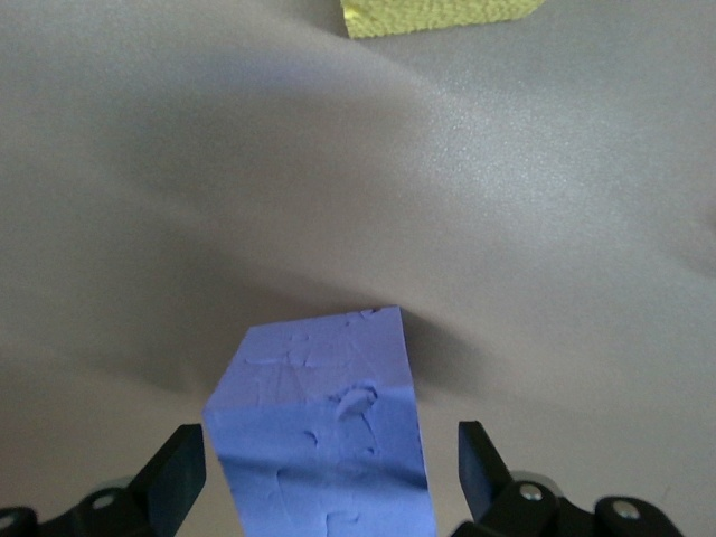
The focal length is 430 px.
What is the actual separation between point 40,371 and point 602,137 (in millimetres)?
247

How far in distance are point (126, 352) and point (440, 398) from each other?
136 millimetres

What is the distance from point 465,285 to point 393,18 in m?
0.097

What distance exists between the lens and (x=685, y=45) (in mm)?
145

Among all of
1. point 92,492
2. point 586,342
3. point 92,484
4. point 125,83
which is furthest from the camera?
point 92,484

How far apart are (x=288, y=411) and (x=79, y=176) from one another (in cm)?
12.1

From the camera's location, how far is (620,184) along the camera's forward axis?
0.520ft

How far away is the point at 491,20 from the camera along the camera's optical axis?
142mm

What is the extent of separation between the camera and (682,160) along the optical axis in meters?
0.156

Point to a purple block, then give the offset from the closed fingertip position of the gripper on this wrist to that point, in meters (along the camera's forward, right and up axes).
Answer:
[324,436], offset (-0.042, 0.001, 0.013)

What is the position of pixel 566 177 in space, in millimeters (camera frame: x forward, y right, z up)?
(158, 76, 34)

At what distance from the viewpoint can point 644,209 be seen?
0.529 ft

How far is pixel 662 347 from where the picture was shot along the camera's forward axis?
0.582 feet

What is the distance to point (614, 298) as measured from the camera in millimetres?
172

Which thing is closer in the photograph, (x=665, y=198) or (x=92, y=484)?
(x=665, y=198)

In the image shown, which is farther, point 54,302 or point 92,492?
point 54,302

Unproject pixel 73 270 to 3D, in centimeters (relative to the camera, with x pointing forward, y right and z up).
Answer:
(17.3, -11.6, 0.0)

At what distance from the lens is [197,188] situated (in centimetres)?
16.3
